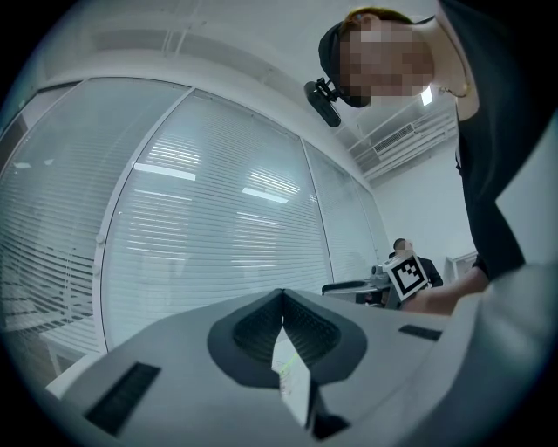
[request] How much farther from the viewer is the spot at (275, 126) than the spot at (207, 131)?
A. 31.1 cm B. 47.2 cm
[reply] B
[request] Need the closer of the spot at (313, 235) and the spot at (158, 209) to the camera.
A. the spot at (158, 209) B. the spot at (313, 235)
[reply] A
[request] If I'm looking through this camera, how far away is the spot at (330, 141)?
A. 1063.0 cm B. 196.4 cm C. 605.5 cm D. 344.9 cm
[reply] B
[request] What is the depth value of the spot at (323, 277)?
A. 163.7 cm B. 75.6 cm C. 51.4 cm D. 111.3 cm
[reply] B
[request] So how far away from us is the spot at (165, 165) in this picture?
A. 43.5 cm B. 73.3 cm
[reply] A
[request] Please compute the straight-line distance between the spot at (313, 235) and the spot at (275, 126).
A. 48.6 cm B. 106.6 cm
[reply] B
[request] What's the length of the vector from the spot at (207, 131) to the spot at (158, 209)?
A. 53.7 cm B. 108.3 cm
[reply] A
